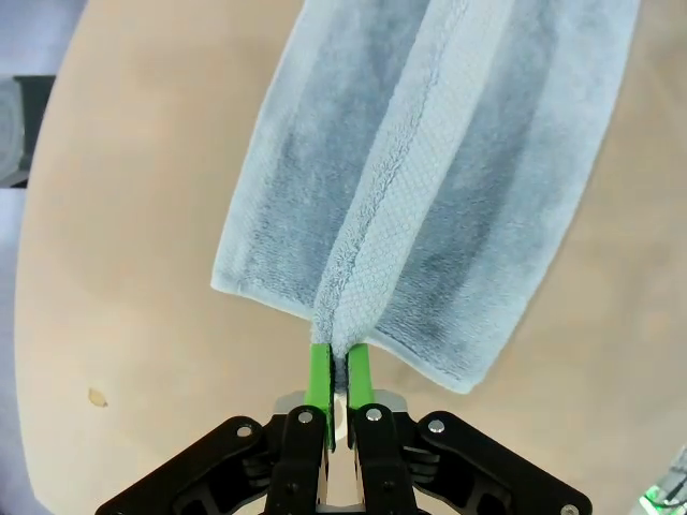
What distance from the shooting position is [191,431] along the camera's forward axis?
0.808 feet

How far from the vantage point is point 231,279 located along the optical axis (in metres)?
0.218

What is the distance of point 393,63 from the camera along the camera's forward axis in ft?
0.608

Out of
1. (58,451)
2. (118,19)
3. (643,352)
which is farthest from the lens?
(58,451)

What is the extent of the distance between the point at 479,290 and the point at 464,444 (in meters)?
0.130

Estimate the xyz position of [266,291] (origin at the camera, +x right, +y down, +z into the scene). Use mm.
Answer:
(-43, 16, 218)

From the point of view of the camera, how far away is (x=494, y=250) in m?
0.203

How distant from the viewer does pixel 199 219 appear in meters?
0.211

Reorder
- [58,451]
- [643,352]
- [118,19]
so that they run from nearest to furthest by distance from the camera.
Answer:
1. [118,19]
2. [643,352]
3. [58,451]

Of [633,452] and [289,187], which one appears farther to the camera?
[633,452]

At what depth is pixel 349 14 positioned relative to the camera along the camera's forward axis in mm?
181

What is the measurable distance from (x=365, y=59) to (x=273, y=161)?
74 mm

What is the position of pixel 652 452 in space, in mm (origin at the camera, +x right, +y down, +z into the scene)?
(270, 165, 232)

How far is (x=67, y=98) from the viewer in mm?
199

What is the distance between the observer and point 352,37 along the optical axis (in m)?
0.184

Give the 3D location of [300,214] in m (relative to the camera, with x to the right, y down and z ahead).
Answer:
(-0.023, -0.027, 0.206)

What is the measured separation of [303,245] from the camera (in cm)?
21.0

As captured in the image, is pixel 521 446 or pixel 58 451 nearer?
pixel 521 446

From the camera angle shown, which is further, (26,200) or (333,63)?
(26,200)

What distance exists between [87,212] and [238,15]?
15.5 cm

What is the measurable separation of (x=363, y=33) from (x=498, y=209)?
120 mm

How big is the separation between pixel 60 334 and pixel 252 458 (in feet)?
0.787

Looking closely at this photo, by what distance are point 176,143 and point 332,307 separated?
13.9cm
